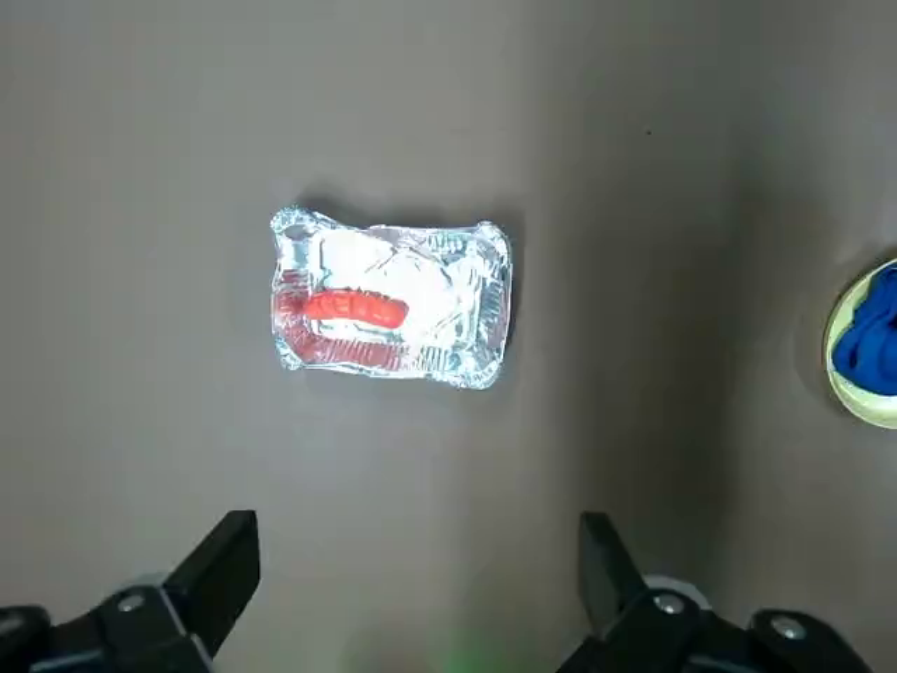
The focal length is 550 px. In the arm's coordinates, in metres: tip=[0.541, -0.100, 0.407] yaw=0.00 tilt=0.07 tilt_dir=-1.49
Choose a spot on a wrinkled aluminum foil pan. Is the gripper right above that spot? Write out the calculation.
Wrinkled aluminum foil pan: pixel (470, 316)
Where the gripper would land: (446, 316)
Error right in the picture ≈ 0.023 m
Error up in the picture ≈ 0.001 m
Picture right, in the arm's axes = (cos(yaw), sin(yaw)) = (cos(0.00), sin(0.00)) = (1.000, 0.000)
Picture up, in the arm's axes = (-sin(yaw), cos(yaw)) = (0.000, 1.000)
Move = error right × picture right + error up × picture up = 0.023 × (1.000, 0.000) + 0.001 × (0.000, 1.000) = (0.023, 0.001) m
New position = tip + move = (0.541, -0.100) + (0.023, 0.001) = (0.564, -0.099) m
Distance to move = √(0.023² + 0.001²) = 0.023 m
Lined up (within 0.02 m)? 0.023 ≥ 0.02, so no
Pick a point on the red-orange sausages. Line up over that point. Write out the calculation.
Red-orange sausages: pixel (356, 309)
Where the gripper would land: (446, 316)
Error right in the picture ≈ -0.090 m
Error up in the picture ≈ 0.008 m
Picture right, in the arm's axes = (cos(yaw), sin(yaw)) = (cos(0.00), sin(0.00)) = (1.000, 0.000)
Picture up, in the arm's axes = (-sin(yaw), cos(yaw)) = (0.000, 1.000)
Move = error right × picture right + error up × picture up = -0.090 × (1.000, 0.000) + 0.008 × (0.000, 1.000) = (-0.090, 0.008) m
New position = tip + move = (0.541, -0.100) + (-0.090, 0.008) = (0.451, -0.092) m
Distance to move = √((-0.090)² + 0.008²) = 0.090 m
Lined up before moving (within 0.02 m)? 0.090 ≥ 0.02, so no
